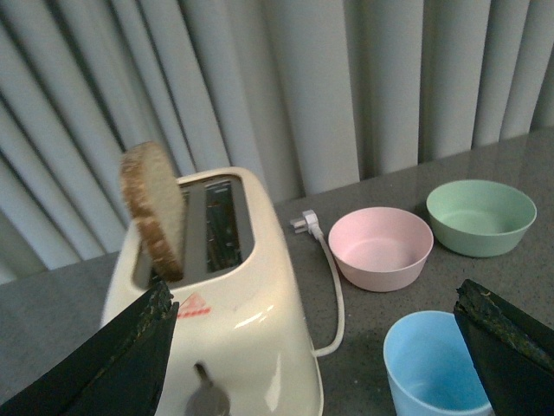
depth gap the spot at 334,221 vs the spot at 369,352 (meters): 0.18
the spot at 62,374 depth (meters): 0.07
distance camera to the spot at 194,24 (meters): 0.41
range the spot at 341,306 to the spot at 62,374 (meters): 0.34
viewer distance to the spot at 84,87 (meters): 0.42
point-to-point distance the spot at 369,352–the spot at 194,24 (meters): 0.42
